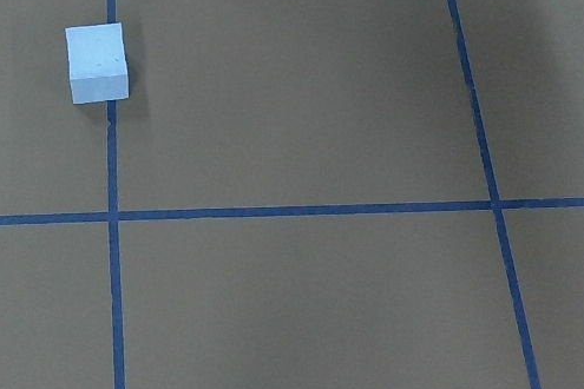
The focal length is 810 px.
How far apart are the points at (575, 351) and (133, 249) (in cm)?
44.4
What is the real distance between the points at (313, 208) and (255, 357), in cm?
16.5
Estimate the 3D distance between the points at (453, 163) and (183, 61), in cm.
31.3
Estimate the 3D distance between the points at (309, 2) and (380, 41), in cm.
9.3
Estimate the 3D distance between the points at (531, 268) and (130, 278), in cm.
41.0
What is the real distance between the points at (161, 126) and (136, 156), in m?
0.045
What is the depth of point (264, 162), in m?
0.868
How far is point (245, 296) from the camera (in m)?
0.805
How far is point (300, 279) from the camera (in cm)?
81.3
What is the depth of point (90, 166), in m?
0.853
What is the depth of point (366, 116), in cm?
89.0
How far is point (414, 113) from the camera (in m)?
0.896
